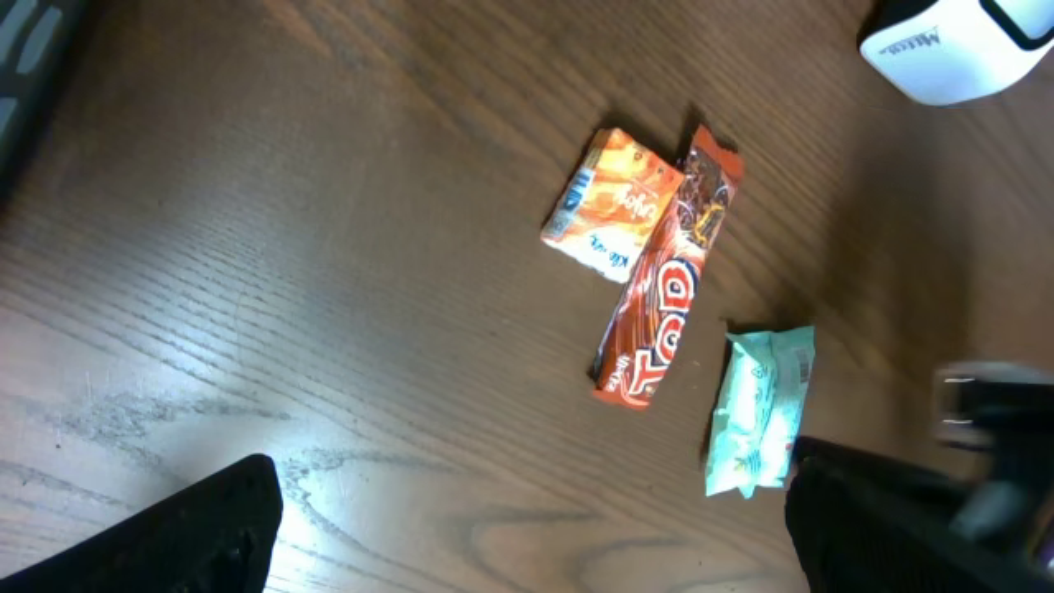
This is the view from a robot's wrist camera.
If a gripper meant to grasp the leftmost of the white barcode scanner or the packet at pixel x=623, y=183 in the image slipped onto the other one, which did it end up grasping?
The white barcode scanner.
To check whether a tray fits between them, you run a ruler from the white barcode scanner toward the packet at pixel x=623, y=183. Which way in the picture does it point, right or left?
Left.
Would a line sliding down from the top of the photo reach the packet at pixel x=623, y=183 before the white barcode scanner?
No.
